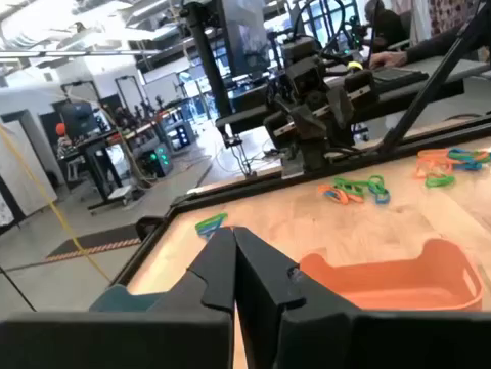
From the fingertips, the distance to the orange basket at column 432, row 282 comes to 32.2 centimetres.
